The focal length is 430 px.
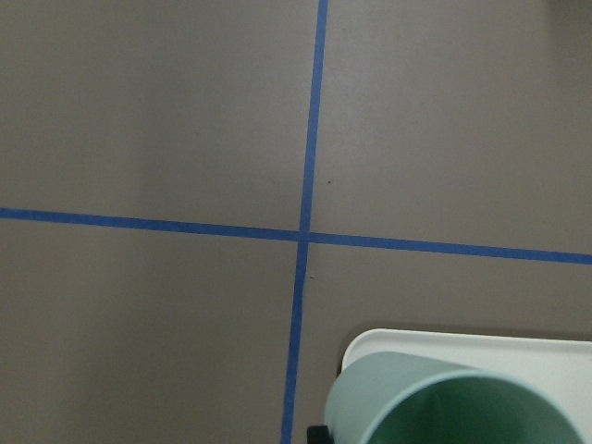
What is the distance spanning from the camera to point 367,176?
42.5cm

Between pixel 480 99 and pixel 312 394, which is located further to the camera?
pixel 480 99

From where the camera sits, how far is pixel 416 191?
1.398 ft

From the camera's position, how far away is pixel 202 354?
1.248 feet

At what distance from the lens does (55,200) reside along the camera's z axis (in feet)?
1.30

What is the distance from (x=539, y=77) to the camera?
463mm

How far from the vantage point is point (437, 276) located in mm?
411

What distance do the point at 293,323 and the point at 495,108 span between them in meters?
0.31

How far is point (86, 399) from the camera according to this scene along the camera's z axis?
0.37 metres

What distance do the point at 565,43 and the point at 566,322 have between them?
0.31 m

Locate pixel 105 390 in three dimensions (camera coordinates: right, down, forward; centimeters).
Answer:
(-16.4, 14.7, 36.8)

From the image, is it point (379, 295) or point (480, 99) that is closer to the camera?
point (379, 295)

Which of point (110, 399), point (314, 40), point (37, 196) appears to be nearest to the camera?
point (110, 399)

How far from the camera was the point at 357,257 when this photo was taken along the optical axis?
16.08 inches

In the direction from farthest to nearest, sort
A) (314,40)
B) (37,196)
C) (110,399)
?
(314,40), (37,196), (110,399)

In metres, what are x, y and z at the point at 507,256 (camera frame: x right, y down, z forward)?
(0.208, 0.036, 0.421)

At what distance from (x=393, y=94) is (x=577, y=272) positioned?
25.7 centimetres

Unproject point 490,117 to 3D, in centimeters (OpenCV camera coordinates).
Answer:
(20.4, -10.8, 44.8)

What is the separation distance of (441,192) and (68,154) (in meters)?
0.36

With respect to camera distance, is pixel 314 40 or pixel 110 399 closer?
pixel 110 399

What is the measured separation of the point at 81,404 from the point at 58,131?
25.1cm

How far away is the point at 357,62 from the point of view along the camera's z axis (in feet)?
1.47

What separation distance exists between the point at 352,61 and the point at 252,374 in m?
0.33
